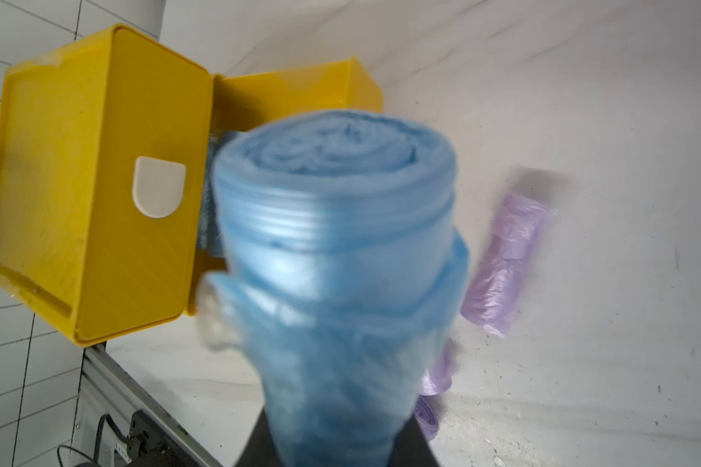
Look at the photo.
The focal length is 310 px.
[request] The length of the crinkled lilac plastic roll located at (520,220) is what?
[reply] Roughly 101 millimetres.
